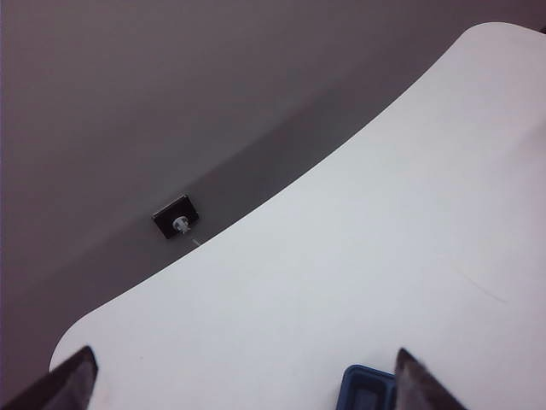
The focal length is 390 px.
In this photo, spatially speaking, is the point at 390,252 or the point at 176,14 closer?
the point at 390,252

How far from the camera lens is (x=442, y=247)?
36.9cm

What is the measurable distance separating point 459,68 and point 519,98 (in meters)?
0.089

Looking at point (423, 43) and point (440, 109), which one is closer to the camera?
point (440, 109)

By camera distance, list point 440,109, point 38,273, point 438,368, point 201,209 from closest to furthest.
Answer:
1. point 438,368
2. point 440,109
3. point 38,273
4. point 201,209

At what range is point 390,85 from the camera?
1.026 meters

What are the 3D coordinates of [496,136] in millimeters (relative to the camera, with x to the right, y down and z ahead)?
(245, -79, 441)

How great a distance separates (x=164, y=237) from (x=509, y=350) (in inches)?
27.06

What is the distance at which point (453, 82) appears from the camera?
1.664 feet

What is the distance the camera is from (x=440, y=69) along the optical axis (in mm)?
526

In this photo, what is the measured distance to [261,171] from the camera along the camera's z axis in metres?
0.909

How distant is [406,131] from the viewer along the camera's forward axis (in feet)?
1.534

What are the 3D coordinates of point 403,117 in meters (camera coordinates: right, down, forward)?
(0.153, -0.110, 0.483)

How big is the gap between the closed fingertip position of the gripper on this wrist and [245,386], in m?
0.253

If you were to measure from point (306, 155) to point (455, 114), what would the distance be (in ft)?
1.743

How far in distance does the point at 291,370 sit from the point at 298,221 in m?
0.150

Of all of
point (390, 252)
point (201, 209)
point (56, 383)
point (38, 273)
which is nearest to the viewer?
point (56, 383)

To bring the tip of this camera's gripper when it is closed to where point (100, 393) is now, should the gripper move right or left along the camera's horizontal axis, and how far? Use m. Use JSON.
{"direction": "left", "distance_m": 0.146}

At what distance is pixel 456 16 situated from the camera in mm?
1027

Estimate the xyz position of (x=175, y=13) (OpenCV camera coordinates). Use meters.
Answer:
(-0.151, -0.278, 0.561)

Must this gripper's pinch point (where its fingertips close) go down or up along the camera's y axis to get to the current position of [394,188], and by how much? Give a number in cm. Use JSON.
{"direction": "up", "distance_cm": 5.7}

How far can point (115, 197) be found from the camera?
2.271 ft

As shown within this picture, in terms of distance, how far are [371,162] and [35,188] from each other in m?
0.494

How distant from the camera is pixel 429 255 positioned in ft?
1.202

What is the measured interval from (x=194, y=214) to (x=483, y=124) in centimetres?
59.8

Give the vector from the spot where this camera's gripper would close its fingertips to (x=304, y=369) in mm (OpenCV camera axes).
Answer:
(29, 98, 227)

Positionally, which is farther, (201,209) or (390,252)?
(201,209)
